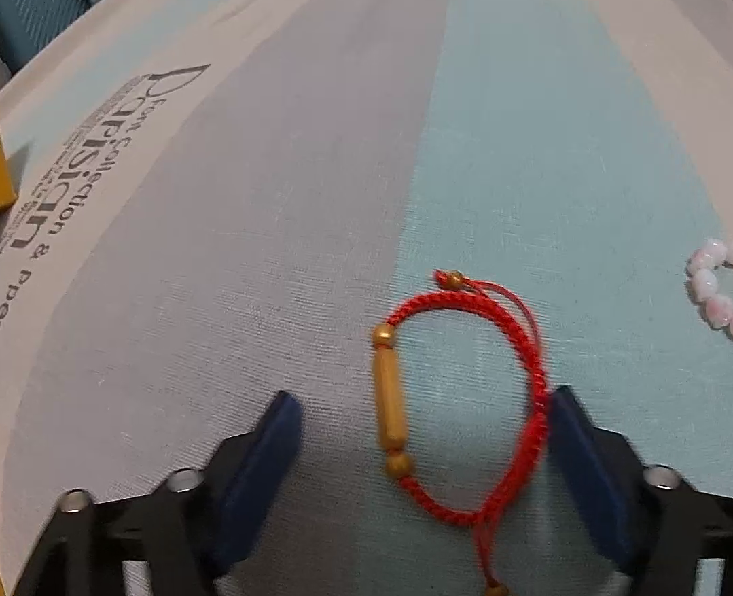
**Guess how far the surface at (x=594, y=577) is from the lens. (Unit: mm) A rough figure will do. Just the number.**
80

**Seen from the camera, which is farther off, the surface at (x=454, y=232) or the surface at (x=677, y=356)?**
surface at (x=454, y=232)

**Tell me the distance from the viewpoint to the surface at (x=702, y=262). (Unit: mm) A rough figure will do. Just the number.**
124

